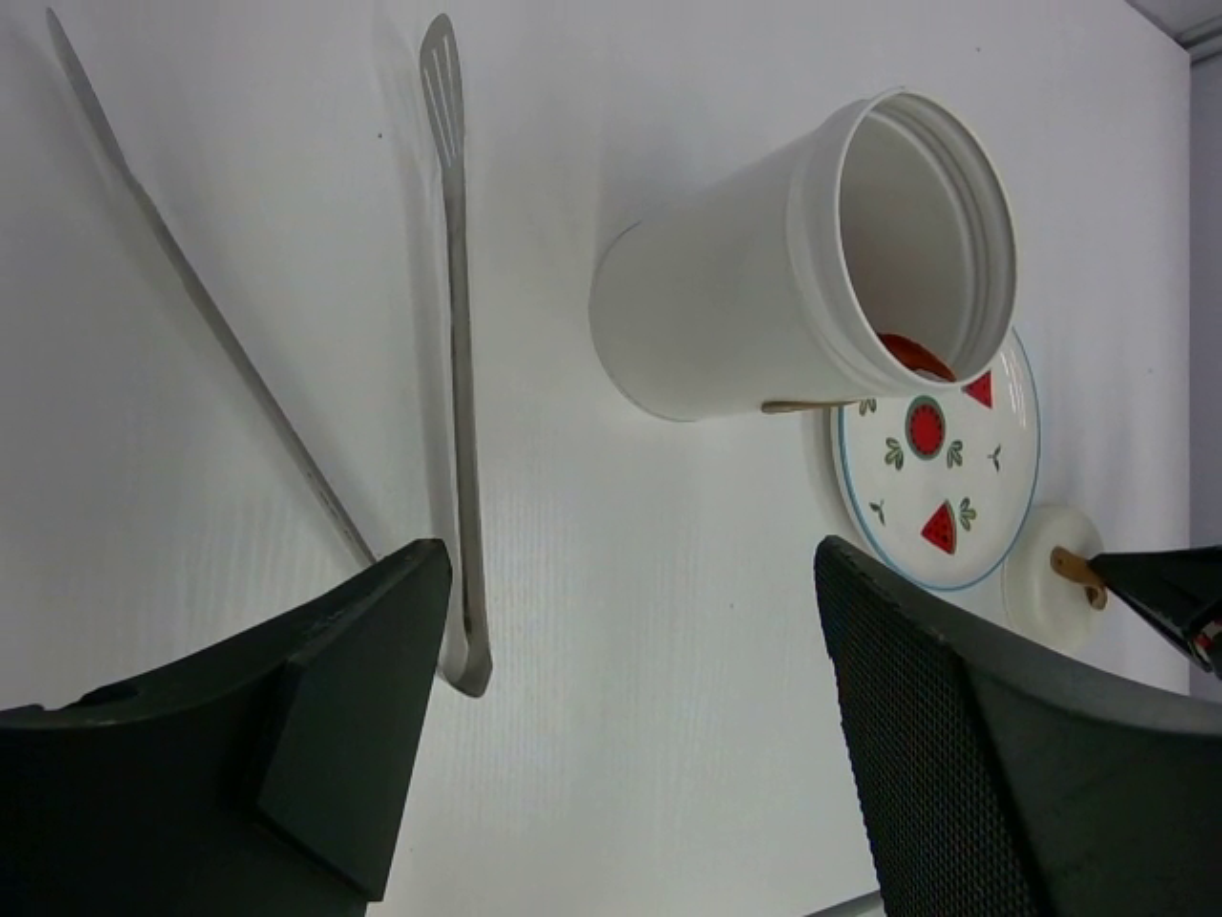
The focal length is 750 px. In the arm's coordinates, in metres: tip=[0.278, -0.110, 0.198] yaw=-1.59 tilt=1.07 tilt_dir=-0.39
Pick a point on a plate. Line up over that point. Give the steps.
Plate: pixel (936, 472)
Spot straight below the gripper: (386, 539)
Gap right in the picture ≈ 0.351 m
Gap up in the picture ≈ 0.039 m
Picture right, in the arm's axes = (cos(yaw), sin(yaw)) = (cos(-1.59), sin(-1.59)) = (-0.019, -1.000)
Picture up, in the arm's axes = (-sin(yaw), cos(yaw)) = (1.000, -0.019)
Move = gap right * picture right + gap up * picture up = 0.351 * (-0.019, -1.000) + 0.039 * (1.000, -0.019) = (0.032, -0.352) m
Goal = tip + move = (0.278, -0.110) + (0.032, -0.352) = (0.310, -0.462) m
Length of the move = sqrt(0.032^2 + (-0.352)^2) = 0.353 m
Already lined up (within 0.02 m)? 0.353 >= 0.02, so no
